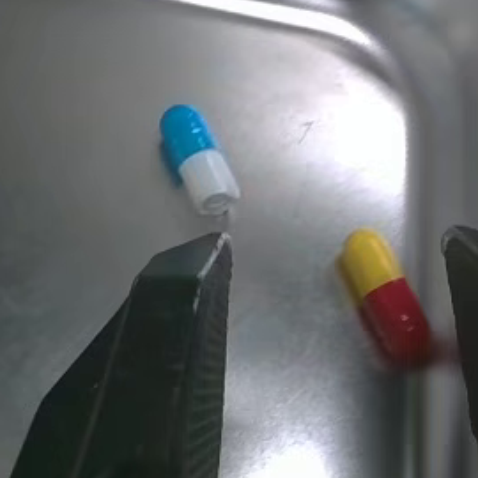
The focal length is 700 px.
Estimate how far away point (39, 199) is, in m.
0.109
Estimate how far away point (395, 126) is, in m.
0.128
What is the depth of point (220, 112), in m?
0.123
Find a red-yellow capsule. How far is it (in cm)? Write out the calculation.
Position in the image: (393, 317)
Endpoints: (352, 234), (418, 366)
Size in pixels = sqrt((418 - 352)^2 + (366 - 234)^2) = 148 px
Real size ≈ 2.2 cm
Depth = focal length * real size / size in pixels = 700 * 2.2 / 148 = 10.4 cm
